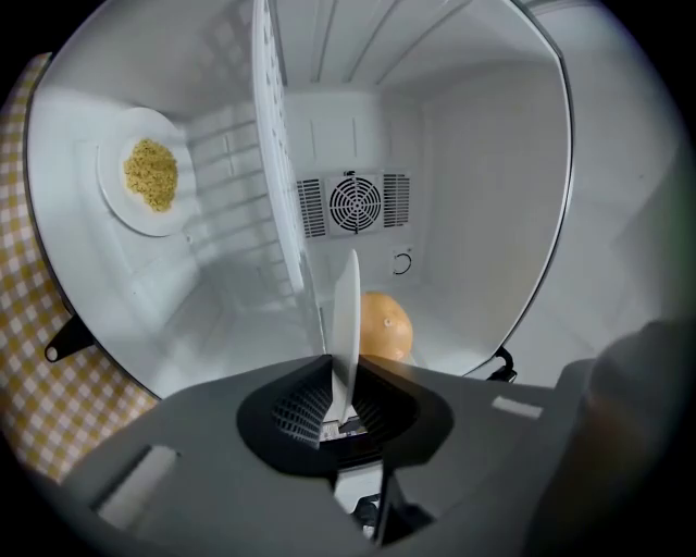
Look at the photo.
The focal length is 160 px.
Distance of the spot at pixel (x=197, y=300) from camera < 90 millimeters? Reply YES or NO.
Answer: NO.
The fan vent at (x=352, y=202) is how far from the camera? Measure in mm. Roughly is fine. Number only.
Answer: 230
What depth would a depth sensor at the camera report for the spot at pixel (x=494, y=263)? Measure in mm. Roughly is fine. Number only.
Answer: 163
Say the depth of the spot at pixel (x=411, y=250). Measure in mm. Roughly is fine. Number only.
Answer: 302
Give me the depth of the spot at pixel (x=472, y=212). Measure in mm. Roughly is fine. Number only.
Answer: 173
